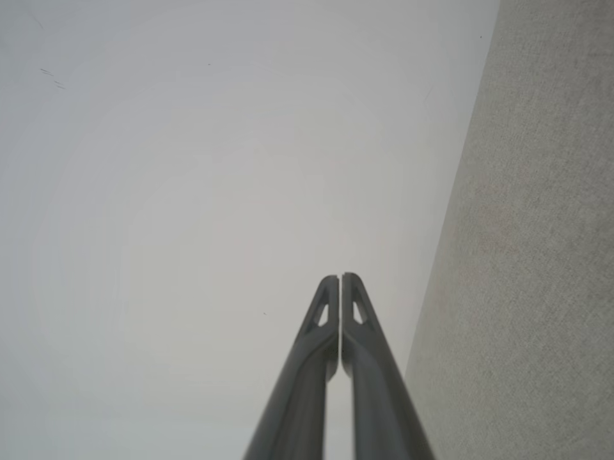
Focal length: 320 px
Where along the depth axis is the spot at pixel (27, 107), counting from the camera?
Roughly 49.1 cm.

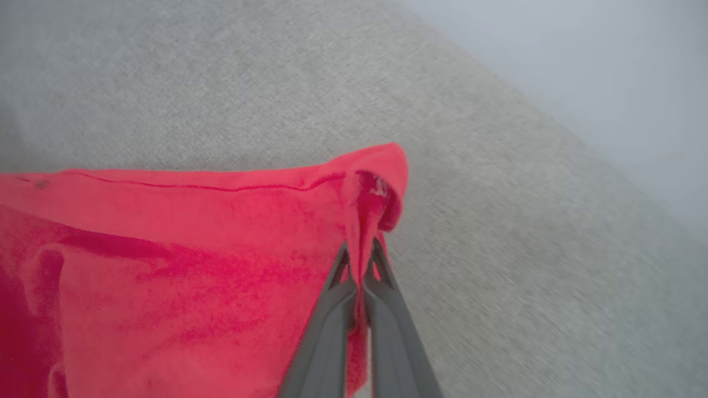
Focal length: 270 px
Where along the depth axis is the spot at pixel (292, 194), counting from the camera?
Roughly 16.1 cm.

